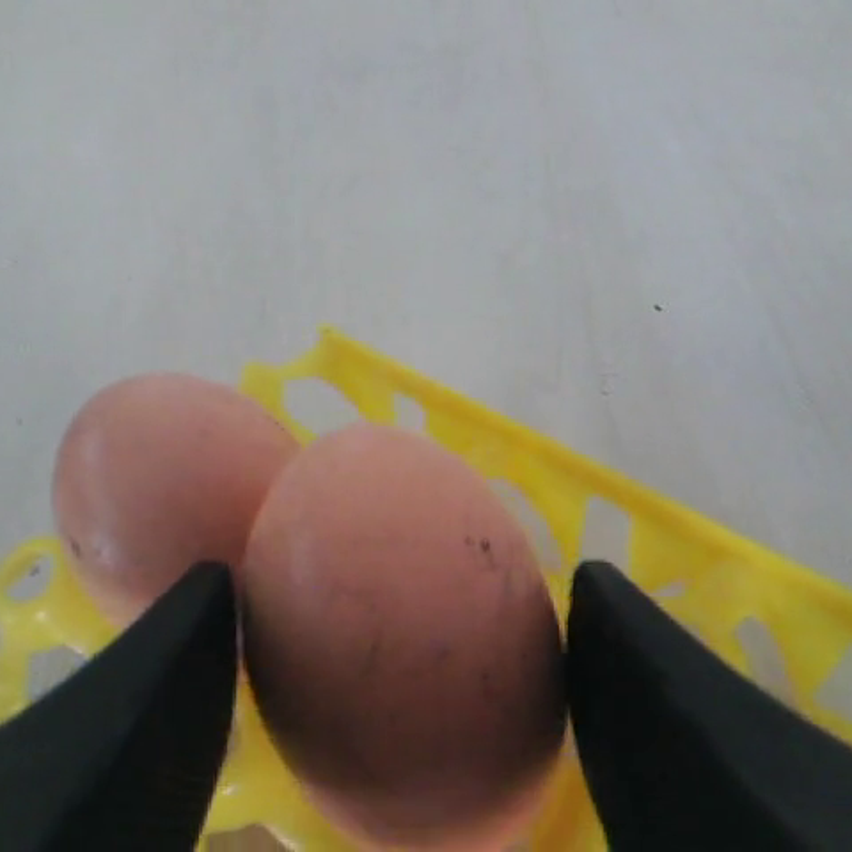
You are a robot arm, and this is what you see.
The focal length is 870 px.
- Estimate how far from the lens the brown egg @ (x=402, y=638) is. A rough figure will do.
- Depth: 0.10 m.
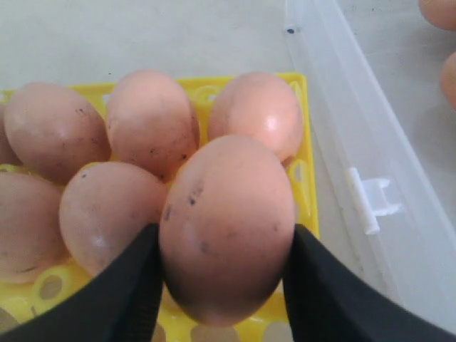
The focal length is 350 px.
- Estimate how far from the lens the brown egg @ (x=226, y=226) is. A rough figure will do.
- Depth: 0.09 m.
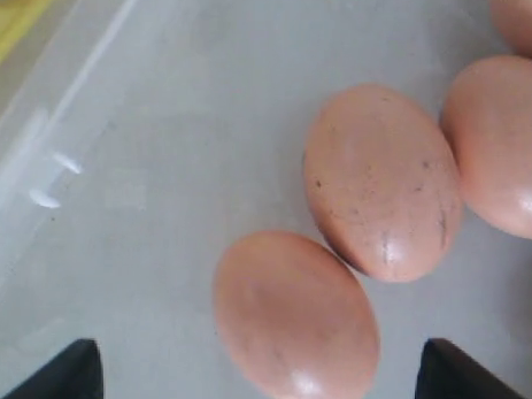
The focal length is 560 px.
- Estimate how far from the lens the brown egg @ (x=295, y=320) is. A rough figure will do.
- Depth: 0.15 m.
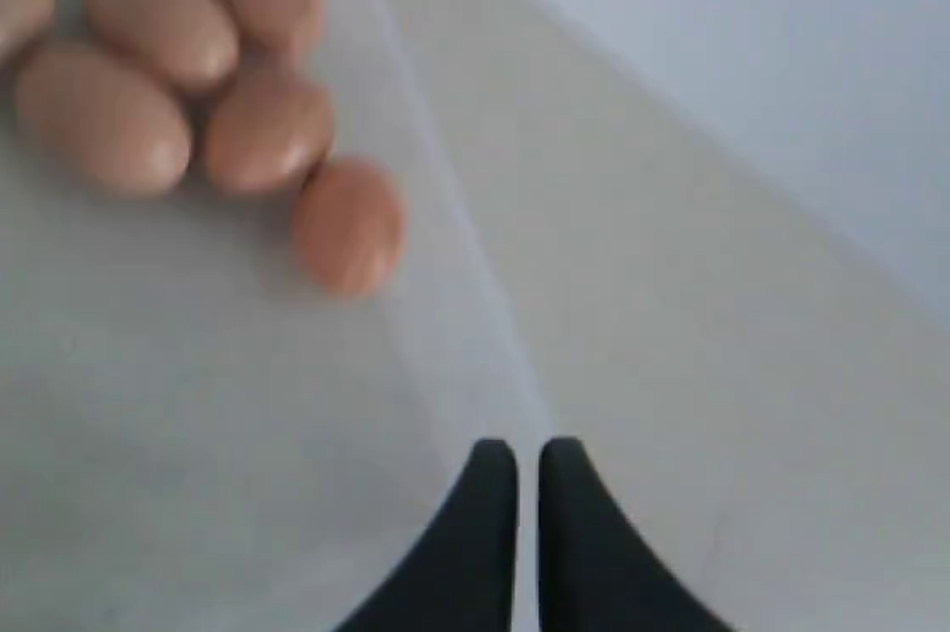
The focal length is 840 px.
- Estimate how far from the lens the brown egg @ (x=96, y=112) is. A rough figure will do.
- Depth: 0.27 m.
